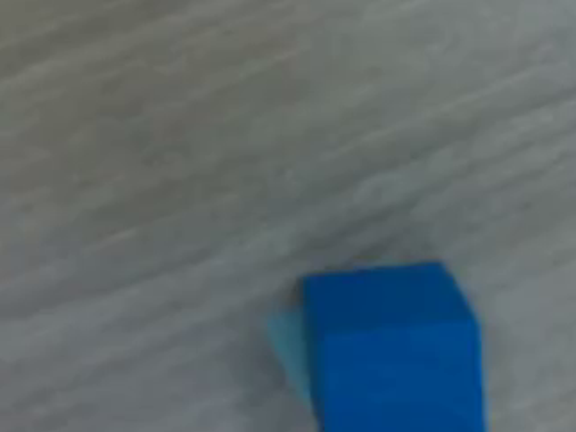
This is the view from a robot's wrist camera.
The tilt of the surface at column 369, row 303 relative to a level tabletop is 89°.
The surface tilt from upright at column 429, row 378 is 86°.
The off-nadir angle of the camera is 21°.
